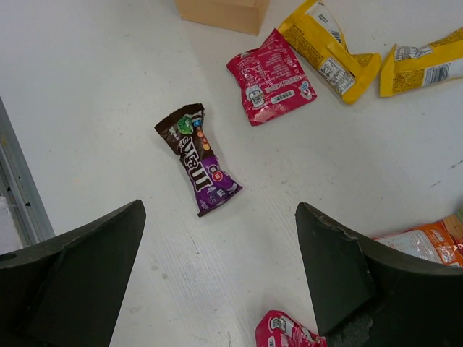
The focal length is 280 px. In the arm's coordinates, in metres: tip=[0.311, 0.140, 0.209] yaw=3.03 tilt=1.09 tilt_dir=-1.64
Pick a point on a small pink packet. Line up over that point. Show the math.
Small pink packet: pixel (272, 79)
Where the gripper would land: (239, 224)
Gap right in the picture ≈ 0.041 m
Gap up in the picture ≈ 0.175 m
Picture right, in the arm's axes = (cos(yaw), sin(yaw)) = (cos(3.03), sin(3.03)) = (-0.994, 0.111)
Picture up, in the arm's axes = (-sin(yaw), cos(yaw)) = (-0.111, -0.994)
Move = gap right · picture right + gap up · picture up = 0.041 · (-0.994, 0.111) + 0.175 · (-0.111, -0.994) = (-0.060, -0.169) m
Goal = tip + move = (0.311, 0.140) + (-0.060, -0.169) = (0.251, -0.029) m
Length of the move = √((-0.060)² + (-0.169)²) = 0.179 m
Lined up before the move (within 0.02 m)? 0.179 ≥ 0.02, so no
